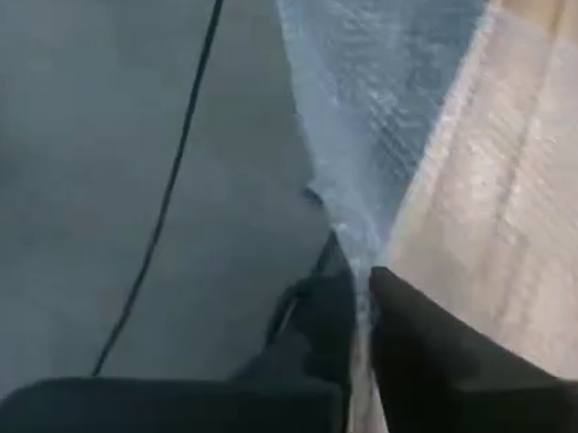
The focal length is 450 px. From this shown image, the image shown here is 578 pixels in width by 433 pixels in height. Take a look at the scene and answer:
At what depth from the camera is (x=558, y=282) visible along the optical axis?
219 mm

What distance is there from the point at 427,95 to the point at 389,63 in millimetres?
32

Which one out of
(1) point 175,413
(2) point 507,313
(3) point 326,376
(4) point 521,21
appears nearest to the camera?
(1) point 175,413

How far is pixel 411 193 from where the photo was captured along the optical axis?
0.685 ft

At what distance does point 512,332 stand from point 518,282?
25 millimetres

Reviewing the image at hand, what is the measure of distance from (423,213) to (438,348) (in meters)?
0.150

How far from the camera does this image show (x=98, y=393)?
35mm

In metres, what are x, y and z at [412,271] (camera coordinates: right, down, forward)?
(0.055, 0.025, 0.195)

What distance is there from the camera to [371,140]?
0.228 meters

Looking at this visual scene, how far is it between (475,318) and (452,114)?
0.107m

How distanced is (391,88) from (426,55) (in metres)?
0.031

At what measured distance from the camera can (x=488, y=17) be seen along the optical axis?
267 millimetres

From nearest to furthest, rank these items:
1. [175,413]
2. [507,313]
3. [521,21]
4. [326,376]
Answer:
1. [175,413]
2. [326,376]
3. [507,313]
4. [521,21]

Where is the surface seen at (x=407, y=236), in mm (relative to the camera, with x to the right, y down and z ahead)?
(54, 9, 200)

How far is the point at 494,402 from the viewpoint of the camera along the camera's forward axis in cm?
4.6

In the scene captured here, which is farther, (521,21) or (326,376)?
(521,21)

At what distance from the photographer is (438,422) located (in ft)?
0.199

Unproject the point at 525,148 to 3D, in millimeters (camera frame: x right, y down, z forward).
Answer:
(133, -38, 241)

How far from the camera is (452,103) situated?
235mm

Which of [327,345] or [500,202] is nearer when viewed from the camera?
[327,345]

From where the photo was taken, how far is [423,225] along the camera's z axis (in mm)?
205

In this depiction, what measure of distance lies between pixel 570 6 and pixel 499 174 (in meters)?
0.169
